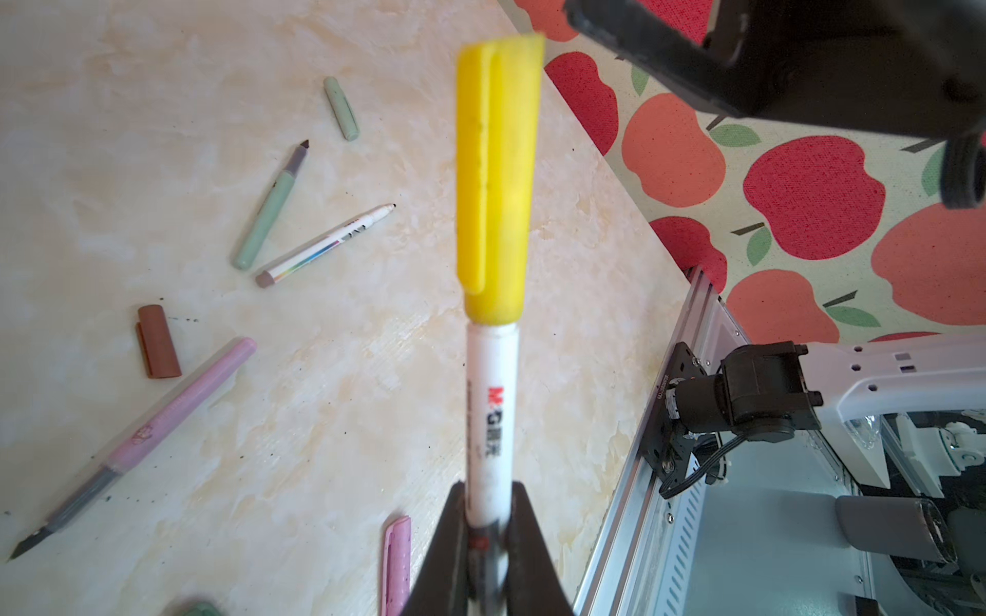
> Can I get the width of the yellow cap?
~1.2 centimetres
